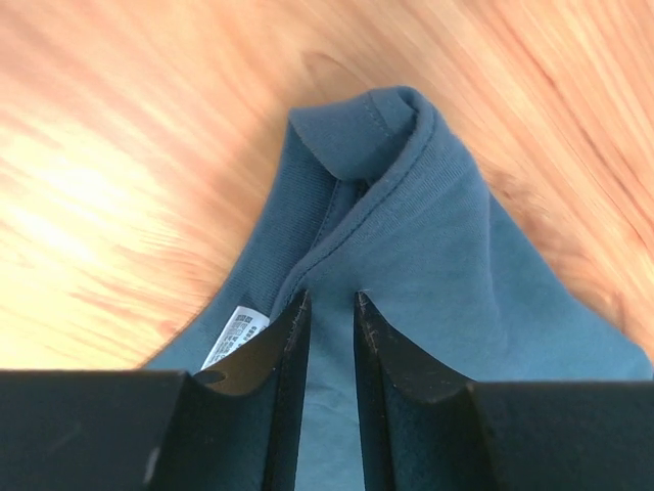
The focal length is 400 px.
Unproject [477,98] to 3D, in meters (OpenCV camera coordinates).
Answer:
(0.052, -0.054, 0.143)

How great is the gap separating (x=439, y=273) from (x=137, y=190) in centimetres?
11.3

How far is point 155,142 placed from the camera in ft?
0.407

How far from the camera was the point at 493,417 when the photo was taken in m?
0.031

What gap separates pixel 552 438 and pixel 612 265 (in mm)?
192

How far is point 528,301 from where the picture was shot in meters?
0.179

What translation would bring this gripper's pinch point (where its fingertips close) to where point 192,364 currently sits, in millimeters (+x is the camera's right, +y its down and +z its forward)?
(-53, 24, 2)

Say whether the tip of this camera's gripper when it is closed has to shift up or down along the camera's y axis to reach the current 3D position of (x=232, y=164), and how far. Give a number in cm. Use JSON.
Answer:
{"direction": "up", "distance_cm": 4.8}

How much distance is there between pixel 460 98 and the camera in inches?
5.58

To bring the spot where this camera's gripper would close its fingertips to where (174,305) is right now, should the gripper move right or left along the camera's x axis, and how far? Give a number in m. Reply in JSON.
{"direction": "left", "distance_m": 0.056}

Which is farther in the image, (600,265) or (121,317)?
(600,265)

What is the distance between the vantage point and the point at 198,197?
0.133 metres

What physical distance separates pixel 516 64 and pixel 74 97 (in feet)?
0.478

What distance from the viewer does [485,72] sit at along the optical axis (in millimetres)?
140

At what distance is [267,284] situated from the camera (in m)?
0.145

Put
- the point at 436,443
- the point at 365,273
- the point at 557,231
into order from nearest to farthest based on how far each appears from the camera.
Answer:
the point at 436,443
the point at 365,273
the point at 557,231

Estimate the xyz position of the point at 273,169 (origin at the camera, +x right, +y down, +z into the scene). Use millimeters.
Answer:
(-21, -27, 135)

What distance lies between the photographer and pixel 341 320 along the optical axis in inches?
6.16

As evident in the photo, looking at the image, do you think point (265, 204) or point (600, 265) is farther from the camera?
point (600, 265)

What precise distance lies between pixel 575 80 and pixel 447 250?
0.081 m

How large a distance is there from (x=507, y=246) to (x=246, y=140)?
11.2 centimetres

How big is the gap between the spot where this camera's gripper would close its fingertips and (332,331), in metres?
0.015

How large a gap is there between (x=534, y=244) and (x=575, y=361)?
7.4cm

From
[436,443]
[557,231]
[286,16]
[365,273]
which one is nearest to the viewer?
[436,443]

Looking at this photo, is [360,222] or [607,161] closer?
[360,222]

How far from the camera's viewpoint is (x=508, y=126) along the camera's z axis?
0.149 metres

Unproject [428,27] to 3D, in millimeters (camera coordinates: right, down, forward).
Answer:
(31, -73, 131)
